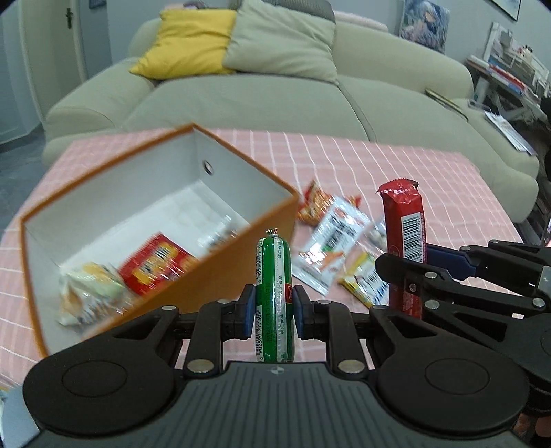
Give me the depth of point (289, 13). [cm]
about 79.9 cm
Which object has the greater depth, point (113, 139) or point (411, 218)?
point (113, 139)
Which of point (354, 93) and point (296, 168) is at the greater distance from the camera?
point (354, 93)
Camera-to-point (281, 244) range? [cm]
about 15.7 cm
